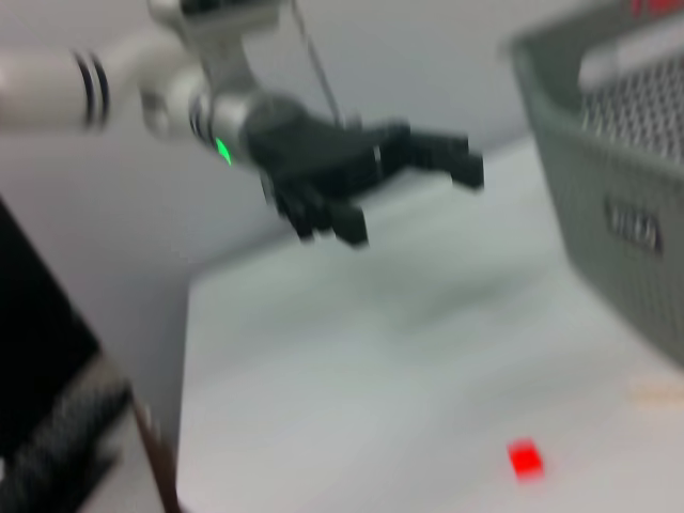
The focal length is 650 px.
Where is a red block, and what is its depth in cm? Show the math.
Location: (524, 459)
Edge pixels: (511, 464), (540, 454)
Size in the image = sqrt((540 - 511)**2 + (464 - 454)**2) = 31 px
True size ~ 1.7 cm
Distance = focal length * true size / size in the image = 650 * 1.7 / 31 = 35.6 cm
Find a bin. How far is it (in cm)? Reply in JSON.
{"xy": [620, 192], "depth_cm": 35.7}
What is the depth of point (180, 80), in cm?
47.7
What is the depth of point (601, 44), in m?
0.505
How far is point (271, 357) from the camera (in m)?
0.578
